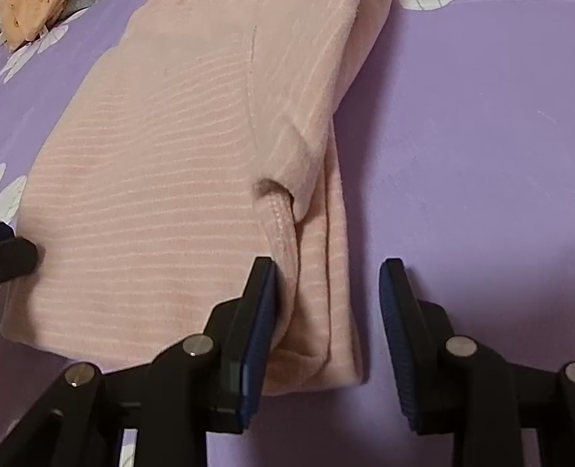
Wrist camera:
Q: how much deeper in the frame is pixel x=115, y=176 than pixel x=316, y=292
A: My estimate is 5.6 cm.
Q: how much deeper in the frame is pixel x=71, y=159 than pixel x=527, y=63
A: My estimate is 4.9 cm.
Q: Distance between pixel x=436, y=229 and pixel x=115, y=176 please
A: roughly 14.0 cm
